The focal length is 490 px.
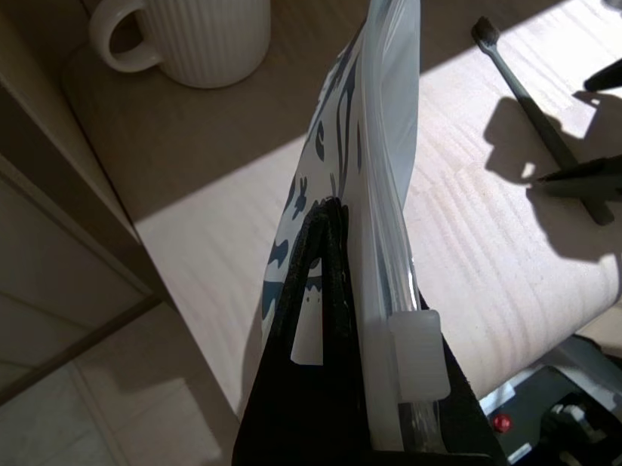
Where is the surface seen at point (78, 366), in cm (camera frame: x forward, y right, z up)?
(108.1, -51.3, -29.5)

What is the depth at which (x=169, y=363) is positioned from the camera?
3.569 feet

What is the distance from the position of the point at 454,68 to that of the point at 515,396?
613mm

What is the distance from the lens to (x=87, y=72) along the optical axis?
14.22 inches

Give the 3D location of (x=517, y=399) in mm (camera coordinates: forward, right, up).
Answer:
(795, 332, -267)

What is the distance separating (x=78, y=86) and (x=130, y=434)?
35.22 inches

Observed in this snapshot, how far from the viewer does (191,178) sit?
33.6 cm

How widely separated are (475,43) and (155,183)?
10.40 inches

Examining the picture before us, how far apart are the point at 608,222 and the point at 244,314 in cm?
24.9

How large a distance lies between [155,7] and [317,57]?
128mm

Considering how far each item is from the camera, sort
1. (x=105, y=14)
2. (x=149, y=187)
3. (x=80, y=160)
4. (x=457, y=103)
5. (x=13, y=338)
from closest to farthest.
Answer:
(x=80, y=160) < (x=105, y=14) < (x=149, y=187) < (x=457, y=103) < (x=13, y=338)

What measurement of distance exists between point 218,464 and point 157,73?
2.970ft

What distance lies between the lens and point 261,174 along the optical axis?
338mm

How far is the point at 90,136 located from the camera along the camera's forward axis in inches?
13.61

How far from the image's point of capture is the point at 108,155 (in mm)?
340

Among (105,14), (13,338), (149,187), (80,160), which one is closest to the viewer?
(80,160)

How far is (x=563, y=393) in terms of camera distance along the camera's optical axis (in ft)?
2.636

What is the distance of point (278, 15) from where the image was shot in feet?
1.264

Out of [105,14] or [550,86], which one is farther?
[550,86]

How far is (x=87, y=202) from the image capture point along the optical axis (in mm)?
250

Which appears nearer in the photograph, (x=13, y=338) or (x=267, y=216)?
(x=267, y=216)

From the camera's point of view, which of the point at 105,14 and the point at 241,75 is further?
the point at 241,75

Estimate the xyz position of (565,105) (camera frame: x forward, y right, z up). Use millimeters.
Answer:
(368, 189, 95)
